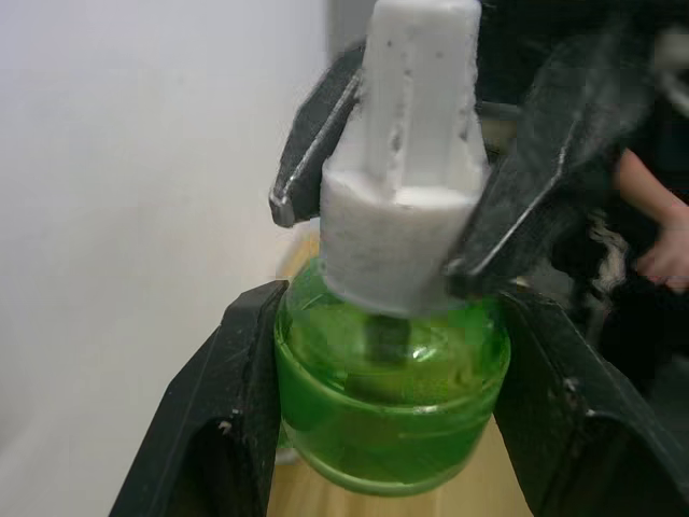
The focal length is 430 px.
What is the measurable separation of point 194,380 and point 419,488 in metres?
0.044

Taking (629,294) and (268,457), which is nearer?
(268,457)

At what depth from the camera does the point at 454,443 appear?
6.9 cm

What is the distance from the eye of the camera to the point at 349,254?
61 millimetres

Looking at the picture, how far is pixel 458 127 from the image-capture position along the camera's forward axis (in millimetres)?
55

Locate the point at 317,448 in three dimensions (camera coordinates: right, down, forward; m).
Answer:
(-0.004, 0.033, 0.073)

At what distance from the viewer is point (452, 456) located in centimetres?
7.1

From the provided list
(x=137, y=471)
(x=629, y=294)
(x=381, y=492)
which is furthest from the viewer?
(x=629, y=294)

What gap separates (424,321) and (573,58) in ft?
0.165

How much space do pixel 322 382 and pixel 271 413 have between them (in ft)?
0.040

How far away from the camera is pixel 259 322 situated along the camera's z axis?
72 mm

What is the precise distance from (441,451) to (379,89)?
5.7 centimetres

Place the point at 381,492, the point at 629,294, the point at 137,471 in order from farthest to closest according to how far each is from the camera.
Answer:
the point at 629,294, the point at 381,492, the point at 137,471

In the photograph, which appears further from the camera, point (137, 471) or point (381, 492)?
point (381, 492)

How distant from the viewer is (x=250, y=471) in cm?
6.1

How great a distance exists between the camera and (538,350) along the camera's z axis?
0.215ft

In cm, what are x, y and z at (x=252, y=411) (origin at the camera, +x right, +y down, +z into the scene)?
(-1.3, 2.2, 6.1)

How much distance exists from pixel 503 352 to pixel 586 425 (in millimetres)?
16

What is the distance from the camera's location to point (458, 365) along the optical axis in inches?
2.58

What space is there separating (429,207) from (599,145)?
0.031 m

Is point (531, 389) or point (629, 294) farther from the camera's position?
point (629, 294)

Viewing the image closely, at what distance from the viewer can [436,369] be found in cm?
6.5

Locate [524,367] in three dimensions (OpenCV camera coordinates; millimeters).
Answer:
(30, 18, 69)
